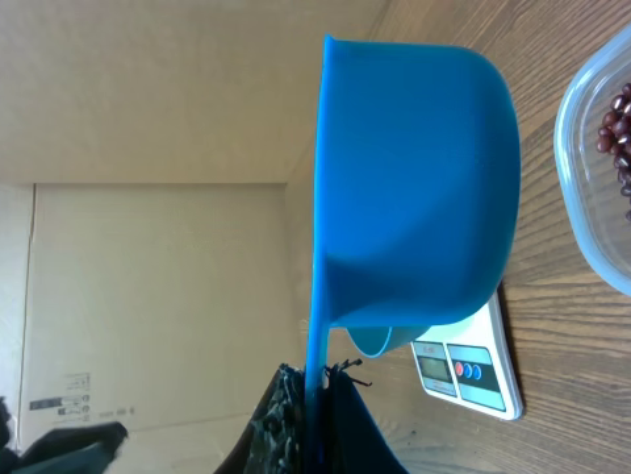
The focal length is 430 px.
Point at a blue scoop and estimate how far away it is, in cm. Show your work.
Pixel: (420, 144)
Opposite edges: (314, 243), (509, 251)
Size in the image = √((509 − 314)² + (251 − 243)²) = 195 px
True size ≈ 4.3 cm
Distance = focal length × true size ÷ size in the image = 430 × 4.3 ÷ 195 = 9.5 cm
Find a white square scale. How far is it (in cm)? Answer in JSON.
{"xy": [463, 361], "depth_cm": 39.6}
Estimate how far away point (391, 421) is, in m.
0.613
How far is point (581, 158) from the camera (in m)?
0.205
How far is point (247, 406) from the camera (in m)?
1.126
